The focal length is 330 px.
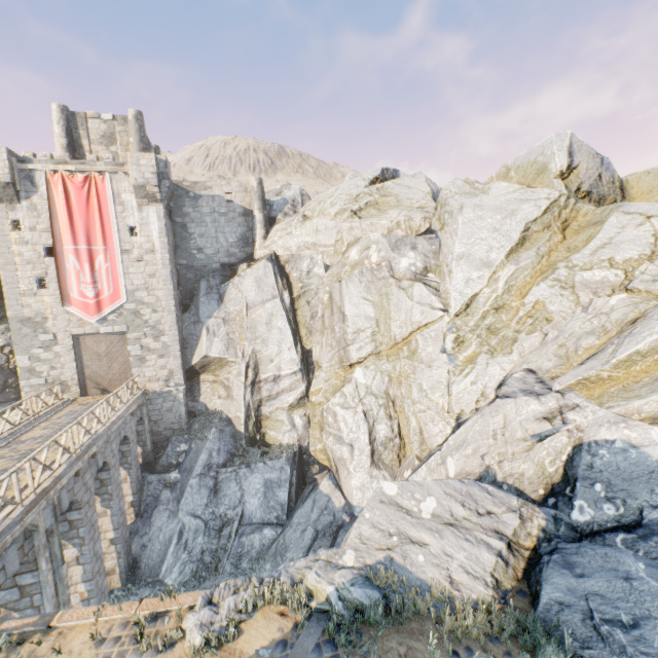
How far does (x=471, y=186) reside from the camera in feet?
61.2

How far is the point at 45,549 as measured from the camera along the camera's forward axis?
32.6 ft

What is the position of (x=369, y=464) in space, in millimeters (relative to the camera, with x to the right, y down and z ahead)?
(1905, 6341, 15430)

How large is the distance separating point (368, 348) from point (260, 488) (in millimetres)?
9676

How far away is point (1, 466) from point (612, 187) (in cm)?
2923

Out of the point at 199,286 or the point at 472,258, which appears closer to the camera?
the point at 472,258

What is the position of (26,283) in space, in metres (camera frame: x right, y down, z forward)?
(-17.85, -2.70, 19.39)

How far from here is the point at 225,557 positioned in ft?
53.7

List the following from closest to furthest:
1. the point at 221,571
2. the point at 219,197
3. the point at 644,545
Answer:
1. the point at 644,545
2. the point at 221,571
3. the point at 219,197

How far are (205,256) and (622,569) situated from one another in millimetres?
25675

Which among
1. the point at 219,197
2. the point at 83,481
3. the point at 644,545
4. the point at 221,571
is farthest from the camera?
the point at 219,197

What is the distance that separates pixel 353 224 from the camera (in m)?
22.1

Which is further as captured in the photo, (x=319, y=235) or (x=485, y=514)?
(x=319, y=235)

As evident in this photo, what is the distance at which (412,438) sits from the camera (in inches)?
580

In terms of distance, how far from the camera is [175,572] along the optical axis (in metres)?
16.0

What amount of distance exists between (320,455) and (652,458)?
14791 millimetres

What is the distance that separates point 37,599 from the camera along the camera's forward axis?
983 centimetres

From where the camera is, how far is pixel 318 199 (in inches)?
1025

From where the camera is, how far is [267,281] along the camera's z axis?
23047 millimetres

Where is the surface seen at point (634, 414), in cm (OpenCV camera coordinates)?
(726, 204, 781)

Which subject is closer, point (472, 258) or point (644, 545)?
point (644, 545)

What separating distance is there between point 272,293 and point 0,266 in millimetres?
15580

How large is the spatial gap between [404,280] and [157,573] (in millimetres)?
18974
